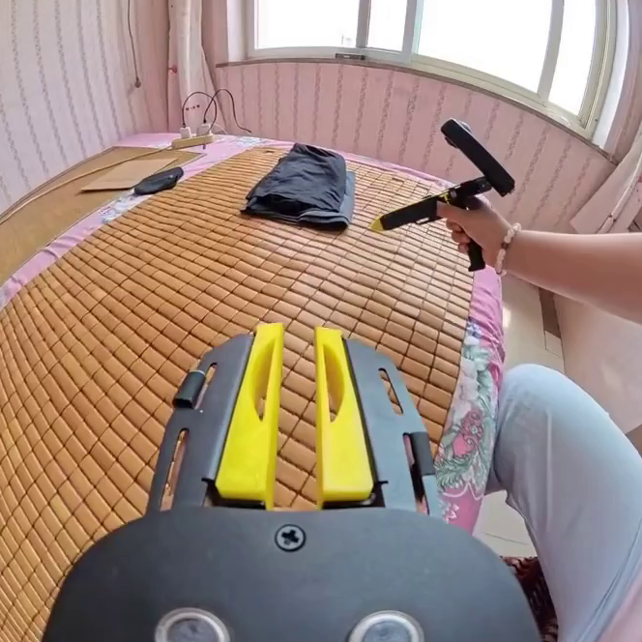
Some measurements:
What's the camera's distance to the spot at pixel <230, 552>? 4.0 cm
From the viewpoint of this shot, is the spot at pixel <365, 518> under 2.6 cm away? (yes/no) No
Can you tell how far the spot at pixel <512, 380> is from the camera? 35.5 cm
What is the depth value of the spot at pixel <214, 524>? 4.5 cm
